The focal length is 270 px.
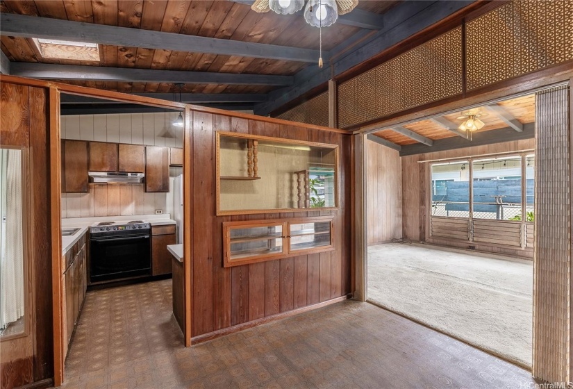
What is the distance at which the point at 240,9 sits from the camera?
96.3 inches

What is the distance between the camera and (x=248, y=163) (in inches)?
115

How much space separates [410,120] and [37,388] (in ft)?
12.8

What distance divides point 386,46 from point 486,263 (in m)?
4.92

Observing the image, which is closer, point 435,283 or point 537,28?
point 537,28

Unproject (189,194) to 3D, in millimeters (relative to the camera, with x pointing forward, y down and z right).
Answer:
(2475, -3, -888)

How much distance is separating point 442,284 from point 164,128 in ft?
18.0

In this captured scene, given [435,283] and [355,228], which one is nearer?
[355,228]

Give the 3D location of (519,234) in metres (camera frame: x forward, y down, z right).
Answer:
(5.88, 0.87, 5.10)

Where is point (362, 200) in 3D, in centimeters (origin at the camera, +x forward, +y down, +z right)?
(348, 8, 98)

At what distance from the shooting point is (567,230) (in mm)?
1833

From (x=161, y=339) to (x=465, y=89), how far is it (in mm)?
3570

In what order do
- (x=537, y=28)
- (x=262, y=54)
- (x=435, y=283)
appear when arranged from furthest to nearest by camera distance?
(x=435, y=283), (x=262, y=54), (x=537, y=28)

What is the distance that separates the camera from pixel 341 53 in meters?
3.37

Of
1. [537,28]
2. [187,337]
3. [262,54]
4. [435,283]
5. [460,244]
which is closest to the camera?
[537,28]

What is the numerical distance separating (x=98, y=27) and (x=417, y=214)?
26.0 feet

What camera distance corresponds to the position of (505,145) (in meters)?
6.02

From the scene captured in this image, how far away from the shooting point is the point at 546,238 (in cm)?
193

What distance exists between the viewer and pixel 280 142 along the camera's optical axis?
10.1 feet

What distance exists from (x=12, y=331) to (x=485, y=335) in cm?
393

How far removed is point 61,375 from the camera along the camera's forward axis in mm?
1975

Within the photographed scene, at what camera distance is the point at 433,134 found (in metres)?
6.81
